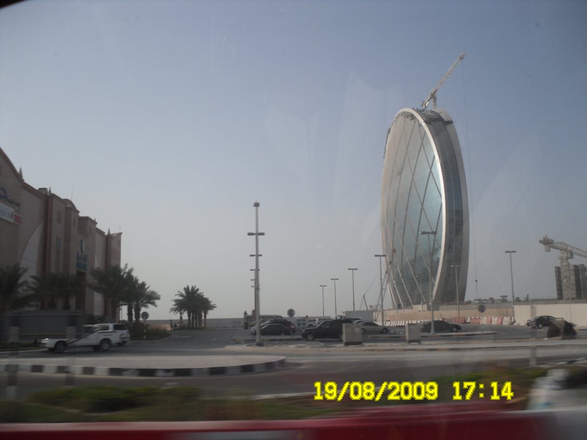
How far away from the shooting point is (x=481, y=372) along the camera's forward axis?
17.7ft

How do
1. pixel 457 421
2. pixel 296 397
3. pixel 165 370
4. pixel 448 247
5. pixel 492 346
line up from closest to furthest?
pixel 457 421 < pixel 296 397 < pixel 165 370 < pixel 492 346 < pixel 448 247

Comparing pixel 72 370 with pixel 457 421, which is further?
pixel 72 370

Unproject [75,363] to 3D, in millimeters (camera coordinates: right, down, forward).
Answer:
(-5214, 3433, 12203)

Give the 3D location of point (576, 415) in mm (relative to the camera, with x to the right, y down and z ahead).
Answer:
(2347, 1619, 4234)

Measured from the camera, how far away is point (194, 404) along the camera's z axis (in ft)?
16.8

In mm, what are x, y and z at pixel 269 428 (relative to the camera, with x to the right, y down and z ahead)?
(-187, 1645, 4020)

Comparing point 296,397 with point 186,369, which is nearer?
point 296,397

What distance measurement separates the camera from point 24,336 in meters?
7.30

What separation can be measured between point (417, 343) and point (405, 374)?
53.9 ft

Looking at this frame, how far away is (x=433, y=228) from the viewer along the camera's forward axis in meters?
66.5

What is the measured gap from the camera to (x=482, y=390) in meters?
5.00

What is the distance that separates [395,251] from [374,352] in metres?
53.4

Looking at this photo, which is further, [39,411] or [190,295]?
[190,295]

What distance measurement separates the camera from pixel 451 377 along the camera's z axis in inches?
208

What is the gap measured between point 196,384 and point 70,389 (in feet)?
10.5

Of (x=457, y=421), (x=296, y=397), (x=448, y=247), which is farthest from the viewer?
(x=448, y=247)

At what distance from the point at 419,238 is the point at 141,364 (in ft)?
195

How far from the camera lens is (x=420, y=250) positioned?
68938mm

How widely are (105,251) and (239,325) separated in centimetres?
2506

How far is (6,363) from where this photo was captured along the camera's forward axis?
8836mm

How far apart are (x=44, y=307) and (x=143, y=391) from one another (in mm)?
34168

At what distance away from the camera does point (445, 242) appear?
63.3 meters
